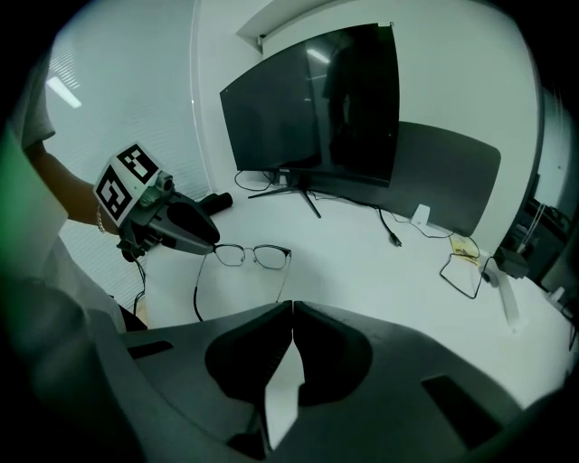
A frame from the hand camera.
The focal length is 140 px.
Say the depth of pixel [234, 193].
63.5 centimeters
what's the real distance pixel [232, 164] to pixel [354, 227]
78.9 centimeters
What's the z-distance of pixel [232, 164] from the camera?
74.8 centimeters
Checking: how far is pixel [234, 193] from pixel [217, 244]?
40.6 centimeters
How far away from the viewer does pixel [354, 227] sit?
32.4 centimeters
